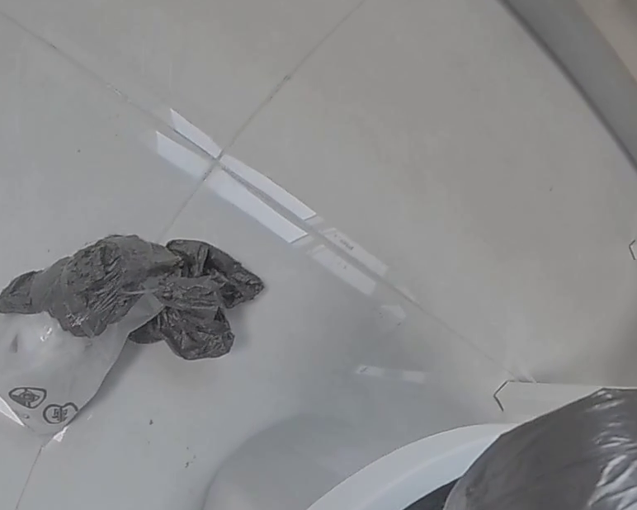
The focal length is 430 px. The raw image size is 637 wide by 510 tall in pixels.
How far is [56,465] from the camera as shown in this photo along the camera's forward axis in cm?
28.1

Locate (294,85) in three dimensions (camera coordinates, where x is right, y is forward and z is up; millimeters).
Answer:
(-27, 406, 159)

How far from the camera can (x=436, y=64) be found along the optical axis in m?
0.47

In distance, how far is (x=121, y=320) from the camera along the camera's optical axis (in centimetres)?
26.4

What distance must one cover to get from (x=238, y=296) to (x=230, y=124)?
152 mm

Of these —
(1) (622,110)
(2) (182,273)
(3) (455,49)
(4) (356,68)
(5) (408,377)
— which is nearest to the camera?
(2) (182,273)

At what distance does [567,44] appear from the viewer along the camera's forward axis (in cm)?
53.6

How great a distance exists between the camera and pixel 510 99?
50.8 centimetres

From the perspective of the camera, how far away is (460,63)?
1.601 ft

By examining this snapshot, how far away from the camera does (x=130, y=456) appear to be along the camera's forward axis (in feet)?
0.98

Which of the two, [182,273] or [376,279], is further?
[376,279]

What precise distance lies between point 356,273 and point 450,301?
10.8 cm

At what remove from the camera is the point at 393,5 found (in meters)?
0.47

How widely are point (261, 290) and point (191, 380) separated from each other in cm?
9.1

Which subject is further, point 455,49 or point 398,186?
point 455,49

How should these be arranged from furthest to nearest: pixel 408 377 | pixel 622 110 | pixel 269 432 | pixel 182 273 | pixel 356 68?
pixel 622 110 > pixel 356 68 > pixel 408 377 > pixel 269 432 > pixel 182 273

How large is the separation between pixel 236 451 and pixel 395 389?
0.15m

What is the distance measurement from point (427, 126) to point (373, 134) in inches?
2.68

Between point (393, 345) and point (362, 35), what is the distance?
12.78 inches

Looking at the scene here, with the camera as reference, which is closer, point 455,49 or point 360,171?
point 360,171

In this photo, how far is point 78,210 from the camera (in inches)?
12.83

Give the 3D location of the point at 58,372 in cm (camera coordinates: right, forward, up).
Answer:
(-16.0, 24.1, -6.3)

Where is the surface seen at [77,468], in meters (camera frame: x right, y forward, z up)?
(-0.189, 0.285, -0.147)
